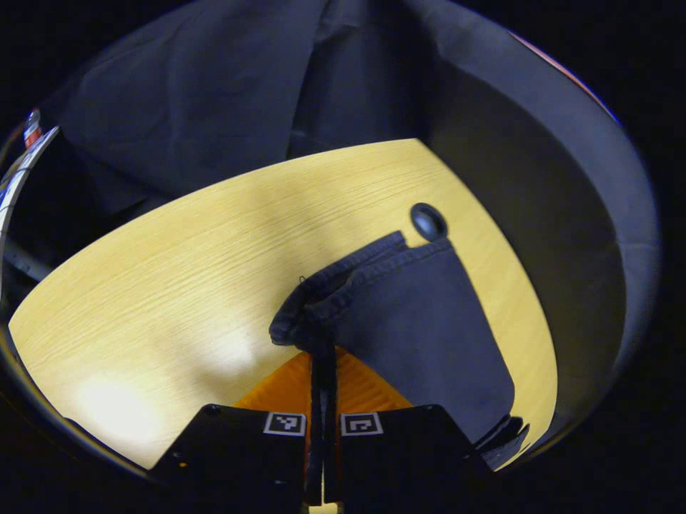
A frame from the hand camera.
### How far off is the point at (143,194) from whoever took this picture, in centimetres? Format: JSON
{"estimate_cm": 50.2}

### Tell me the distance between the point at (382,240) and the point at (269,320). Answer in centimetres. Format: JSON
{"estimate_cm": 12.4}

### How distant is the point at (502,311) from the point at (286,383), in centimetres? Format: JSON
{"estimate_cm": 27.3}

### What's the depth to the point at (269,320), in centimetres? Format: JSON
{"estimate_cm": 15.1}

